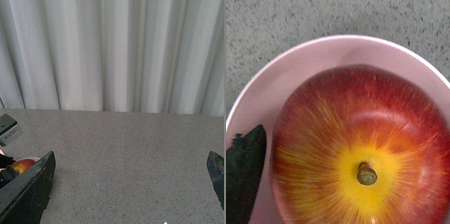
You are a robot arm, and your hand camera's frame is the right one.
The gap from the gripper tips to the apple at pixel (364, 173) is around 0.021 metres.
